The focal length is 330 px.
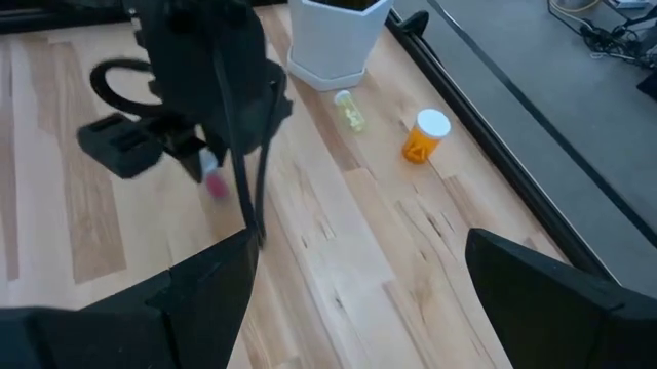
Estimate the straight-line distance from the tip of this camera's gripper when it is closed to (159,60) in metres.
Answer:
0.146

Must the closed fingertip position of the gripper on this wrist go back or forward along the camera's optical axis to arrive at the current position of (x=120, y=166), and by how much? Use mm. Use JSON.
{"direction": "forward", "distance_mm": 117}

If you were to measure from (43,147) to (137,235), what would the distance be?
169 mm

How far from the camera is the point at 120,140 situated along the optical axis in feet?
0.751

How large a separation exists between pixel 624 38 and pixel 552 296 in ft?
11.042

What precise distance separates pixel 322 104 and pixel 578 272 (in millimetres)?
457

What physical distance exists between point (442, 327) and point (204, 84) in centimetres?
33.1

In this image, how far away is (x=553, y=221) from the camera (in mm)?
441

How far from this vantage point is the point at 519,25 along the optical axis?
249.4 centimetres

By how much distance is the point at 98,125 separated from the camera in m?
0.233

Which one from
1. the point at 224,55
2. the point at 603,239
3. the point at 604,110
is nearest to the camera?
the point at 224,55

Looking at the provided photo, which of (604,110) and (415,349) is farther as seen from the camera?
(604,110)

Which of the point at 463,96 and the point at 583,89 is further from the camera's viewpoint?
the point at 583,89

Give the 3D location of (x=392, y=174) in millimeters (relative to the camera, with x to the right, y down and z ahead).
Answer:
(80, -16, 455)

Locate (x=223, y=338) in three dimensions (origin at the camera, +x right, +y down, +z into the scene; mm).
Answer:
(-27, 38, 82)

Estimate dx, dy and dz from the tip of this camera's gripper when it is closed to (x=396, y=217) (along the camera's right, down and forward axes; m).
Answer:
(0.068, 0.021, 0.312)

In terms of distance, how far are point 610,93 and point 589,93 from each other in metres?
0.171

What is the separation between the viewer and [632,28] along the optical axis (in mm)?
2510

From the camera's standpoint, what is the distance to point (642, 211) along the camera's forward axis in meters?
1.709

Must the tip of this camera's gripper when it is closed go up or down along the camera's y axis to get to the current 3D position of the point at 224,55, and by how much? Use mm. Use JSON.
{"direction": "up", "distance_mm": 89}

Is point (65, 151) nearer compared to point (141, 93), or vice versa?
point (65, 151)

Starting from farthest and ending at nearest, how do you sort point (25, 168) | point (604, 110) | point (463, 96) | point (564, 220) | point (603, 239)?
point (604, 110) > point (603, 239) > point (463, 96) > point (564, 220) > point (25, 168)

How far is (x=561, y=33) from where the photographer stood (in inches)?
99.56

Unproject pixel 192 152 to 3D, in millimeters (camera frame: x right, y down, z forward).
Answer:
(-125, -30, 294)

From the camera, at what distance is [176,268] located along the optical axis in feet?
0.248

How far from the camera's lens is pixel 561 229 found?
436 millimetres

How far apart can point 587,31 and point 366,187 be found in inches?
119.91
